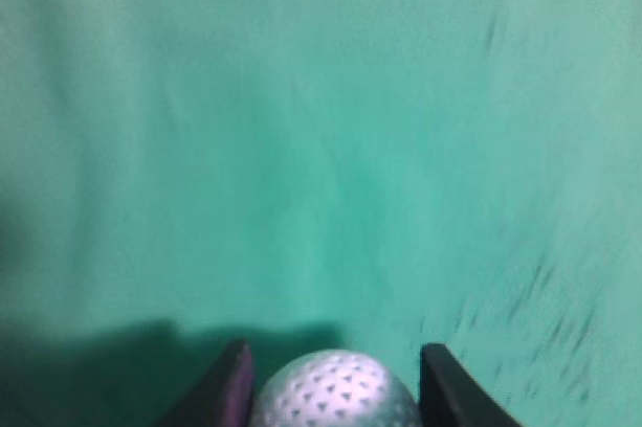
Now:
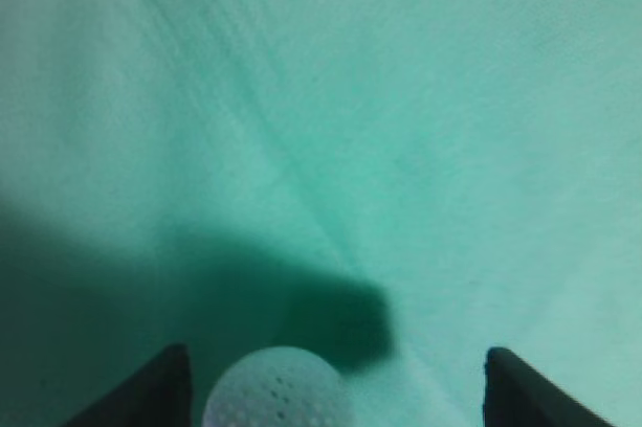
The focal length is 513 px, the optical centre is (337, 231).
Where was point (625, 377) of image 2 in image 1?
out of view
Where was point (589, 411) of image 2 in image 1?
on the gripper
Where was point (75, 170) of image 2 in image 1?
out of view
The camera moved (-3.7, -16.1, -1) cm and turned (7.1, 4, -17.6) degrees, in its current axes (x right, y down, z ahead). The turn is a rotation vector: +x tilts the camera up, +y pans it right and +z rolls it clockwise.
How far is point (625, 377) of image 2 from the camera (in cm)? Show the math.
Match in image 1: out of view, so can't triangulate
Depth: about 17.9 cm
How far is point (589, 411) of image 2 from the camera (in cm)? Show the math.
Match in image 1: it moves with the camera, so can't triangulate
Depth: about 8.6 cm
